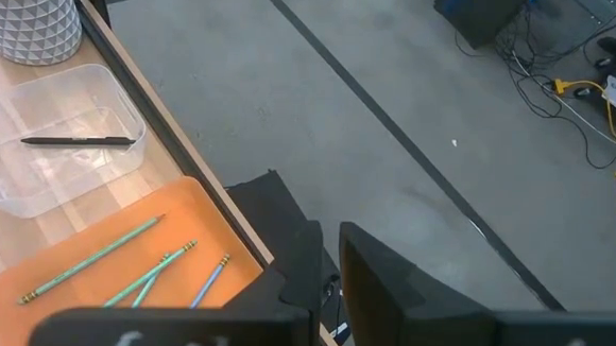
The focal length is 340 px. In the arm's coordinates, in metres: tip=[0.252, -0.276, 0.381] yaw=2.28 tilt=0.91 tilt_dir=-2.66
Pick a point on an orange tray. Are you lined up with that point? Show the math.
Orange tray: at (192, 221)
Where the gripper would land if lowered vertically: (211, 343)
Gap right in the picture: about -0.045 m
Gap up in the picture: about 0.156 m
Picture right, in the arm's axes = (cos(yaw), sin(yaw)) = (cos(2.28), sin(2.28)) = (-0.651, 0.759)
Picture up, in the arm's axes = (-sin(yaw), cos(yaw)) = (-0.759, -0.651)
Move = gap right * picture right + gap up * picture up = -0.045 * (-0.651, 0.759) + 0.156 * (-0.759, -0.651) = (-0.089, -0.136) m
Goal = tip + move = (0.252, -0.276) + (-0.089, -0.136) = (0.163, -0.412) m
Distance to move = sqrt((-0.089)^2 + (-0.136)^2) = 0.163 m
Lined up (within 0.02 m)? 0.163 >= 0.02, so no
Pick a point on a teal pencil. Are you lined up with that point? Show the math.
Teal pencil: at (124, 239)
Where the gripper would land if lowered vertically: (211, 343)
Gap right in the picture: about -0.128 m
Gap up in the picture: about 0.121 m
Picture right, in the arm's axes = (cos(yaw), sin(yaw)) = (cos(2.28), sin(2.28)) = (-0.651, 0.759)
Picture up, in the arm's axes = (-sin(yaw), cos(yaw)) = (-0.759, -0.651)
Move = gap right * picture right + gap up * picture up = -0.128 * (-0.651, 0.759) + 0.121 * (-0.759, -0.651) = (-0.009, -0.176) m
Goal = tip + move = (0.252, -0.276) + (-0.009, -0.176) = (0.243, -0.452) m
Distance to move = sqrt((-0.009)^2 + (-0.176)^2) = 0.176 m
Lined up (within 0.02 m)? 0.176 >= 0.02, so no
